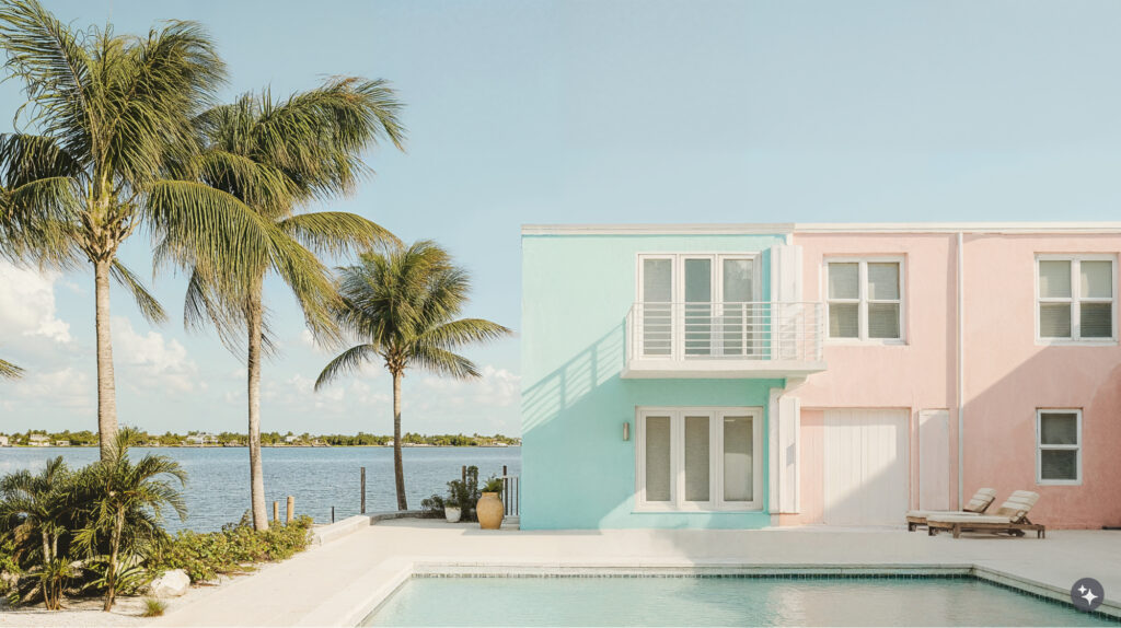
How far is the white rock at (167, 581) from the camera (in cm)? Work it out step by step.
Edge pixels: (149, 587), (190, 580)
True size ≈ 39.0 cm
Size in the image = √((190 − 149)² + (587 − 580)²) = 42 px
Focal length ≈ 930 px
Distance = focal length × true size / size in the image = 930 × 39.0 / 42 = 863.6 cm
